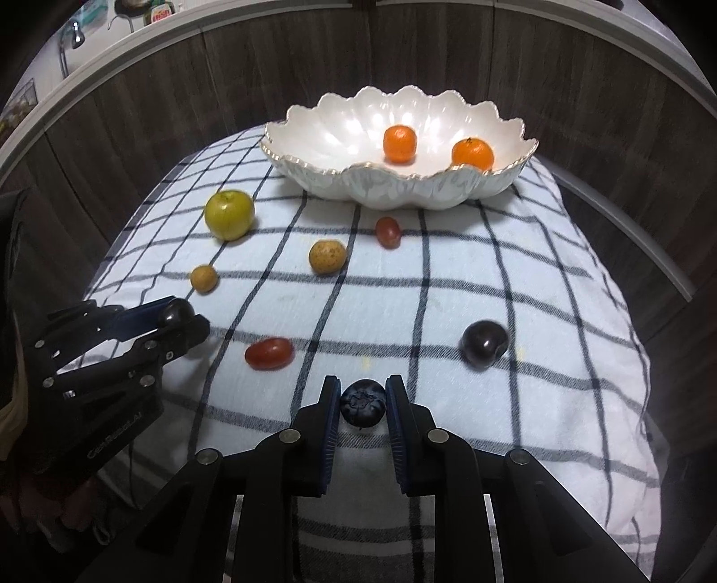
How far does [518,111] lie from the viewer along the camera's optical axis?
38.1 cm

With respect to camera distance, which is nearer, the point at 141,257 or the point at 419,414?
the point at 419,414

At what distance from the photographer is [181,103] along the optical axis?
14.66 inches

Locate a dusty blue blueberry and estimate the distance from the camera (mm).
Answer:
(363, 402), 106 mm

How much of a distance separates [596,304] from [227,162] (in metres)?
0.477

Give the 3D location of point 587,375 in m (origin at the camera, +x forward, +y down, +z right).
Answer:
(0.129, 0.042, 0.143)

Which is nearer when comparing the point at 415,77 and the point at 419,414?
the point at 419,414

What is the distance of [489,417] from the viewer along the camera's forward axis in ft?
0.433

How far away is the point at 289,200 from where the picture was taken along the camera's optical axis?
26.1 cm

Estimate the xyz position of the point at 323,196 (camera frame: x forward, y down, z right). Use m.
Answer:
(0.220, -0.096, -0.033)

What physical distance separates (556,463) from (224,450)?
0.608 ft

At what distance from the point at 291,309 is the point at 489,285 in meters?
0.140

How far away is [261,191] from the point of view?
27.8 centimetres

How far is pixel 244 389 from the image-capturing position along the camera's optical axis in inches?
5.96

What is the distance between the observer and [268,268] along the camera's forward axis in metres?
0.208

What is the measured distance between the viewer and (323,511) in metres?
0.111

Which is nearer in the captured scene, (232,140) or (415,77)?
(232,140)

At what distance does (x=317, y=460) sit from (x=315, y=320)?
114mm
